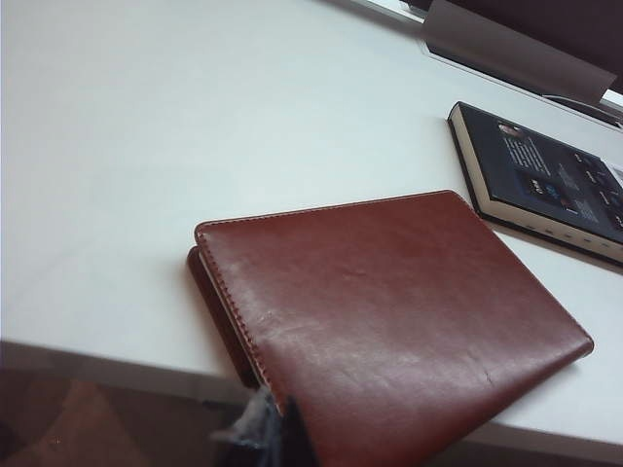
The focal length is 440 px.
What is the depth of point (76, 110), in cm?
29.5
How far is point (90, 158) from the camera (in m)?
0.270
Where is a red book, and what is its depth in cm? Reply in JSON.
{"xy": [389, 321], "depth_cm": 23.4}
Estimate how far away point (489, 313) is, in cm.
26.7
